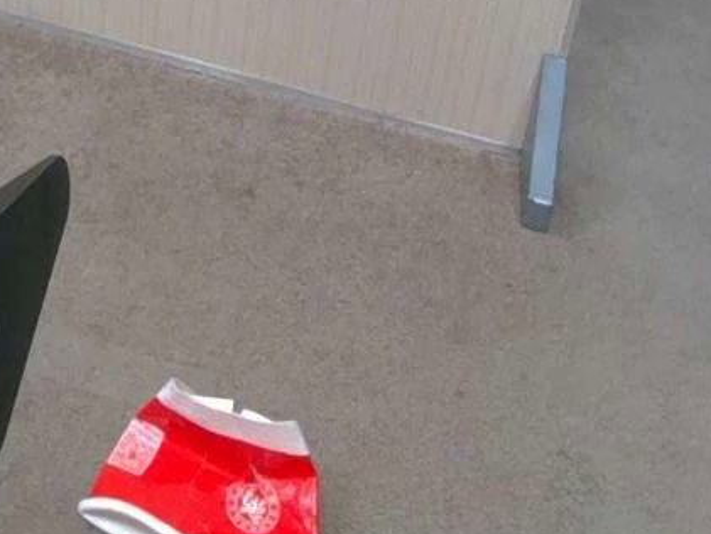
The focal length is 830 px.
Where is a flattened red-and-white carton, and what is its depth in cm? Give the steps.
Position in the image: (208, 489)
Edges: (112, 449), (320, 530)
Apparent size = sqrt((320 - 112)^2 + (530 - 449)^2) = 223 px
Physical size: about 15.6 cm
Distance from the camera = focal length * physical size / apparent size = 830 * 15.6 / 223 = 58.1 cm
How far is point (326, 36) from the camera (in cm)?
102.2
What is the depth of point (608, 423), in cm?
74.1
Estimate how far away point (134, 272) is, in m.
0.758
